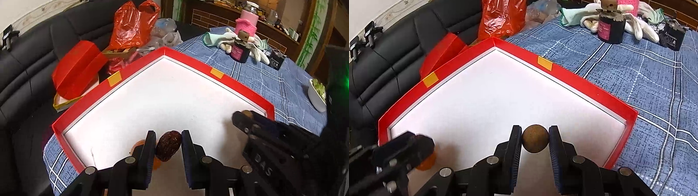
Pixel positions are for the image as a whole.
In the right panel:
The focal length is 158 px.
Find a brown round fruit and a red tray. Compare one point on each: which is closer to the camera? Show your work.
Brown round fruit: at (535, 139), depth ≈ 11.2 cm
Red tray: at (586, 90), depth ≈ 18.3 cm
Depths: 11.2 < 18.3
Closer: brown round fruit
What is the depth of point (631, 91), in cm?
19.2
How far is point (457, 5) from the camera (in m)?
0.869
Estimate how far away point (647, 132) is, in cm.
14.6
